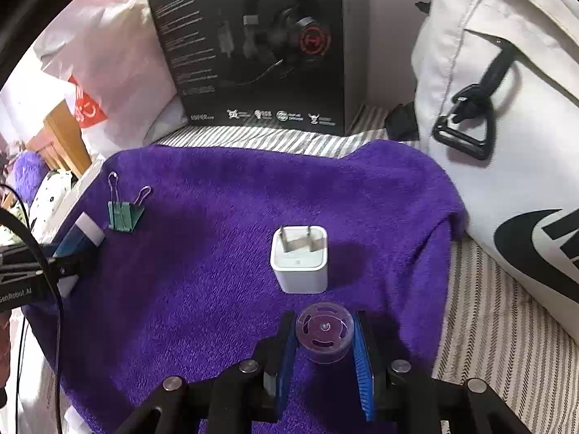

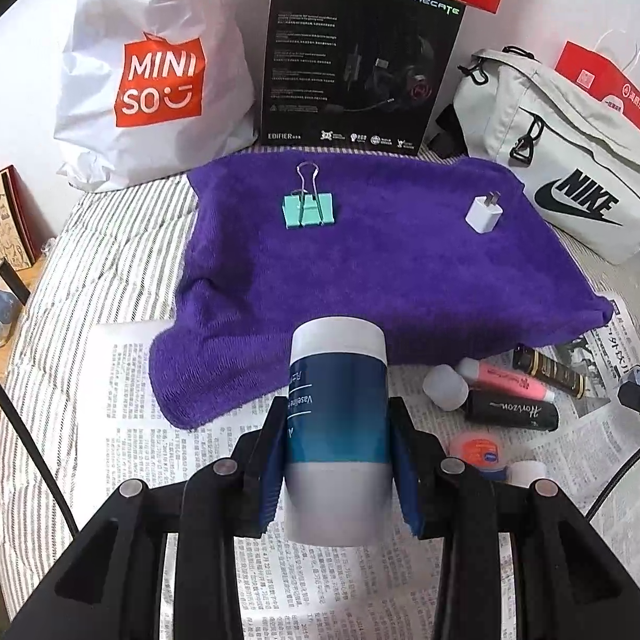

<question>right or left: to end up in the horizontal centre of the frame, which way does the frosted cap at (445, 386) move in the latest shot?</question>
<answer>left</answer>
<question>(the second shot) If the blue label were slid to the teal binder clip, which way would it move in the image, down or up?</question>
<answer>up</answer>
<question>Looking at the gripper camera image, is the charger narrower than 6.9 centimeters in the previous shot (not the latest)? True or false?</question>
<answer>true</answer>
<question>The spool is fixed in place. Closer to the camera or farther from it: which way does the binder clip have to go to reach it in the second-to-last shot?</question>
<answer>closer</answer>
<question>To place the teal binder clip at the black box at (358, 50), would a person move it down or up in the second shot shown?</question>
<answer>up</answer>
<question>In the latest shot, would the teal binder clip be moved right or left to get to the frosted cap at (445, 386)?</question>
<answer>right</answer>
